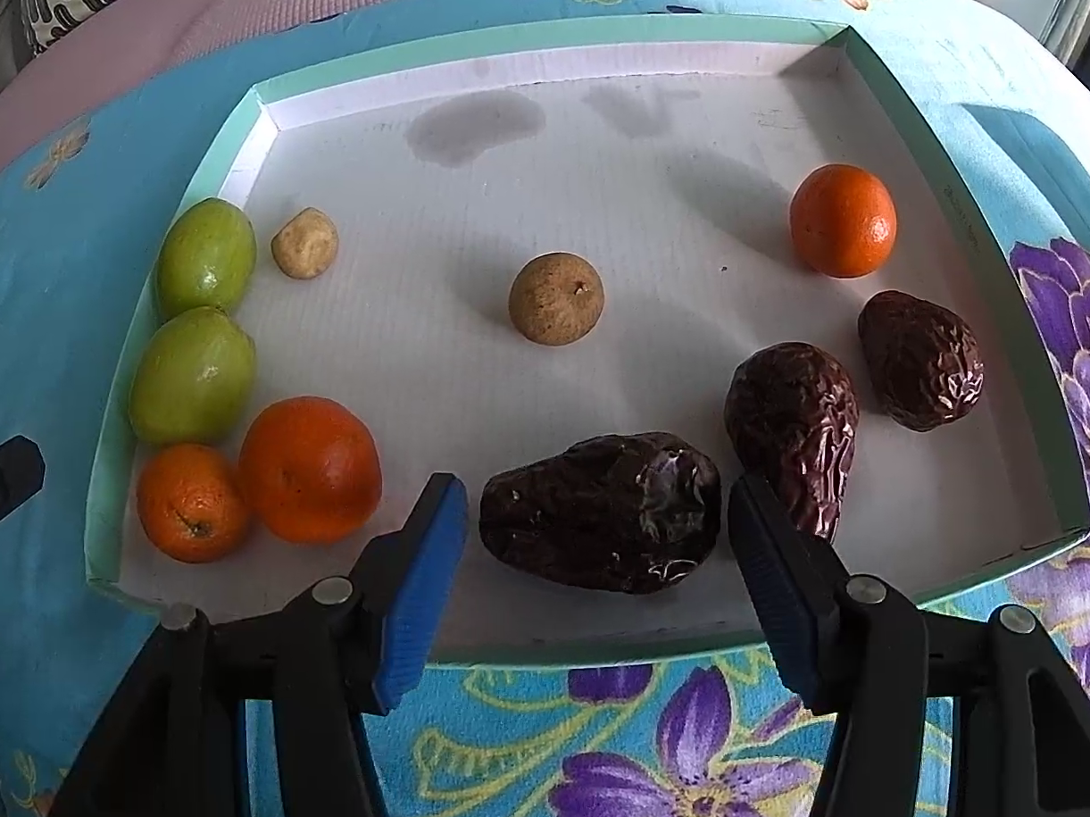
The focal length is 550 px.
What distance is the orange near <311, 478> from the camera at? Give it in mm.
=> 114
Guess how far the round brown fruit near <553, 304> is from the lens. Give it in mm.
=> 143
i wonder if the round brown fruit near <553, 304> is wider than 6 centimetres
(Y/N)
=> N.
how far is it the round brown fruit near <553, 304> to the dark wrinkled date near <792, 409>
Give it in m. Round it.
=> 0.07
